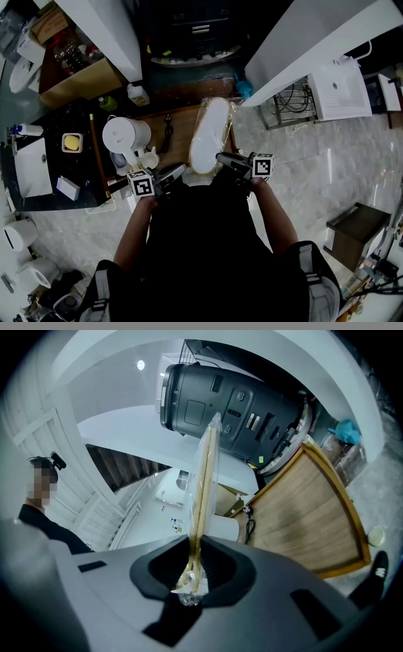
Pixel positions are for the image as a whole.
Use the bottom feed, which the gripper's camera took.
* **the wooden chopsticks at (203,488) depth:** 4.4 inches
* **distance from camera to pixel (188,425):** 24.1 inches
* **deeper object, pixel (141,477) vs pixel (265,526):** pixel (141,477)
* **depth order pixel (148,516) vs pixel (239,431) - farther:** pixel (148,516)
